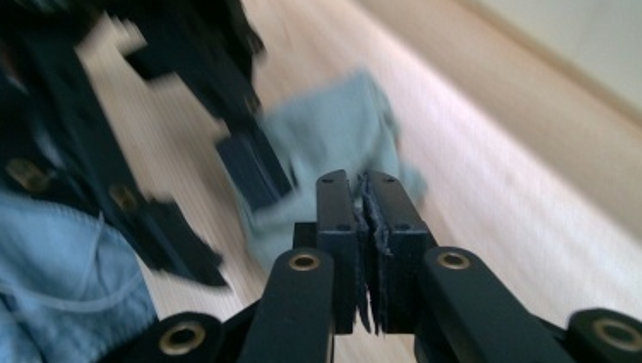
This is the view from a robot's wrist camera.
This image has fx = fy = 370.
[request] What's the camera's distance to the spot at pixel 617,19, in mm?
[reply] 137 millimeters
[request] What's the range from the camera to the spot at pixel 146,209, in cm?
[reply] 11.1 centimeters
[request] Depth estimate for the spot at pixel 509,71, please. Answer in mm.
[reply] 183 millimeters
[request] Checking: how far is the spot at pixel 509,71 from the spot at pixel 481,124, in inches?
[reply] 1.4 inches
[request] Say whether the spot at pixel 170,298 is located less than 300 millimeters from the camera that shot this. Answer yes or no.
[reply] Yes
